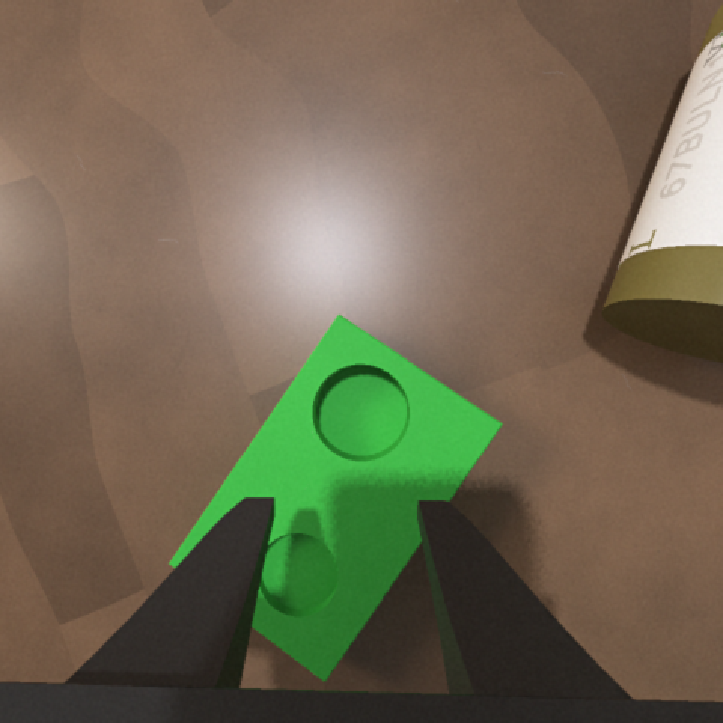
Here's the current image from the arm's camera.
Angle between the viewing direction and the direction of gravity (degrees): 3°
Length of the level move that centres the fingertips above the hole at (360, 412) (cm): 1.9 cm
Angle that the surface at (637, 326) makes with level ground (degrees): 90°
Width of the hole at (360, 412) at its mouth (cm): 3.2 cm
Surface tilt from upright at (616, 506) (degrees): 90°
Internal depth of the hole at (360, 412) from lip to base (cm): 1.2 cm
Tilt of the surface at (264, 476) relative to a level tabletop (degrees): 0°
